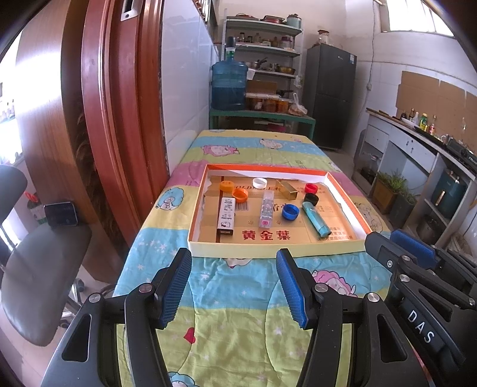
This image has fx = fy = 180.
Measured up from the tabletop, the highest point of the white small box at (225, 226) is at 0.017 m.
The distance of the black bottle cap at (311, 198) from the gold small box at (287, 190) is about 0.054 m.
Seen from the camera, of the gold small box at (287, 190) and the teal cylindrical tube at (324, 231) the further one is the gold small box.
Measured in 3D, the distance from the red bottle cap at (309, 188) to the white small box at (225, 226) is 0.235 m.
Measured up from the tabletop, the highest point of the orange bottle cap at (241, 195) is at 0.018 m.
